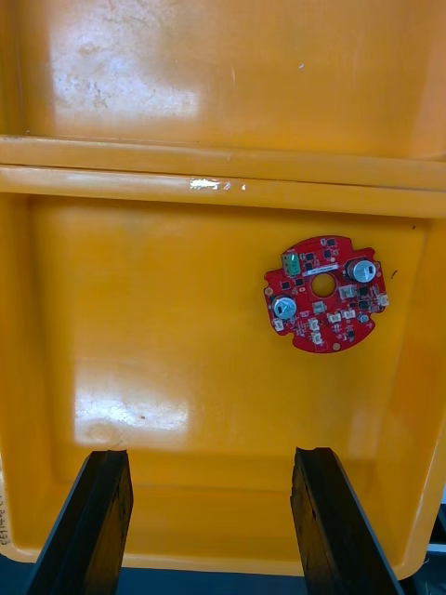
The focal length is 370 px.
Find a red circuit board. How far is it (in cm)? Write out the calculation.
Position in the image: (323, 293)
Endpoints: (268, 307), (384, 281)
Size in the image = sqrt((384 - 268)**2 + (307 - 281)**2) = 119 px
Physical size ~ 9.1 cm
Distance from the camera = focal length * physical size / size in the image = 370 * 9.1 / 119 = 28.3 cm
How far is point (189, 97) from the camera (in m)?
0.251
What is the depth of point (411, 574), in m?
0.295
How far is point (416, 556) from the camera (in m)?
0.289
